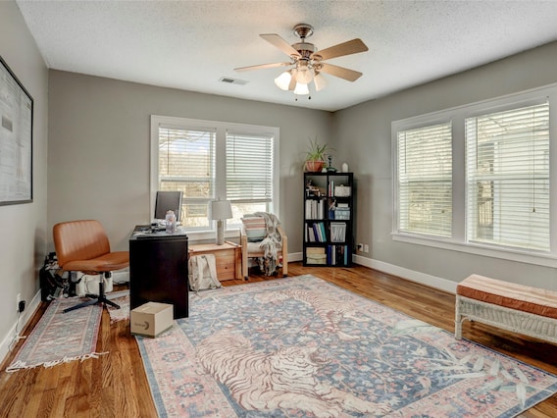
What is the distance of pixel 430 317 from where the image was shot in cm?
319

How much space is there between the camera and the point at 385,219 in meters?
4.98

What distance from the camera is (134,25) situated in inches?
116

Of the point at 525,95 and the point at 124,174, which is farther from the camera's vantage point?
the point at 124,174

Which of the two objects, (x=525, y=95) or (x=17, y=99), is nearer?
(x=17, y=99)

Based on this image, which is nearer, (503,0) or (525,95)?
(503,0)

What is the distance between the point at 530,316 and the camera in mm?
2329

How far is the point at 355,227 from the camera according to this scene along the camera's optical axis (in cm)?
558

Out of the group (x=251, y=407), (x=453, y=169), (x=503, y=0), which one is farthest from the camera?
(x=453, y=169)

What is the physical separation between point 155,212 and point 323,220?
8.46ft

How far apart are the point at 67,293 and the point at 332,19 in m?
4.00

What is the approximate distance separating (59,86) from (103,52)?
1019mm

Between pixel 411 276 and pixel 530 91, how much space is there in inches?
101

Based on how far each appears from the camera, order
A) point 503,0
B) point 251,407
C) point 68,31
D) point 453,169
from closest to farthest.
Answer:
point 251,407 → point 503,0 → point 68,31 → point 453,169

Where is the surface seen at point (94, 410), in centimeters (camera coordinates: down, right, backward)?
(111, -101, -188)

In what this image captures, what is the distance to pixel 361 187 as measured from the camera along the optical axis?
5438 millimetres

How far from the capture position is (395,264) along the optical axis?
4.82 m

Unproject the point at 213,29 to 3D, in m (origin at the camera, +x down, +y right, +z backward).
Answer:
(-1.59, -0.58, -2.99)

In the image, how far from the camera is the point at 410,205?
4623 mm

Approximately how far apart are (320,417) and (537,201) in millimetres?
2966

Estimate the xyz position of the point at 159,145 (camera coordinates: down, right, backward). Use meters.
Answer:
(-0.88, -1.65, -4.69)

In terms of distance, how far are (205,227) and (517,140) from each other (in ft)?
13.3

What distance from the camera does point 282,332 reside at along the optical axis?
2.89 metres
